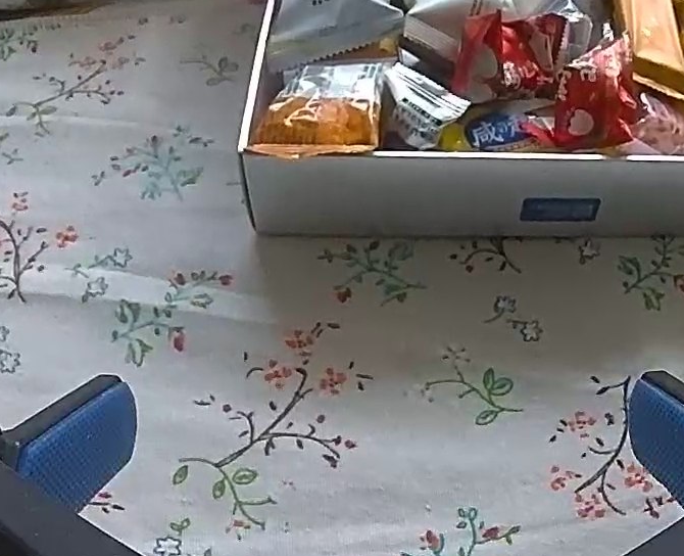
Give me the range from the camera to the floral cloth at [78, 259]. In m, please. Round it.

~0.31 meters

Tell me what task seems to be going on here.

Probably picking up or sorting packaged snacks.

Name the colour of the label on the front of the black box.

The box is white; its label is dark blue.

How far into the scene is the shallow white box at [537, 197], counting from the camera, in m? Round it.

~0.29 meters

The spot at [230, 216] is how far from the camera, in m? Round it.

~0.32 meters

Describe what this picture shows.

An open white box full of wrapped snacks sits on a pale cloth with a floral print, with two blue-padded gripper fingers at the lower edges.

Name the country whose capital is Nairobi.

Nairobi is the capital of Kenya.

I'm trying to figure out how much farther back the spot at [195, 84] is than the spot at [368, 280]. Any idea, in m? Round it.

~0.07 meters

